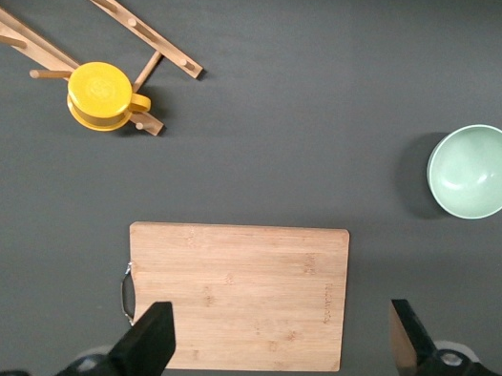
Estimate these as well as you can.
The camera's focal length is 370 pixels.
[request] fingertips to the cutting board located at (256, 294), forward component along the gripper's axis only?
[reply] ~401 mm
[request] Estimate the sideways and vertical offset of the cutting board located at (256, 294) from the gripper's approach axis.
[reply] Left by 69 mm; down by 145 mm
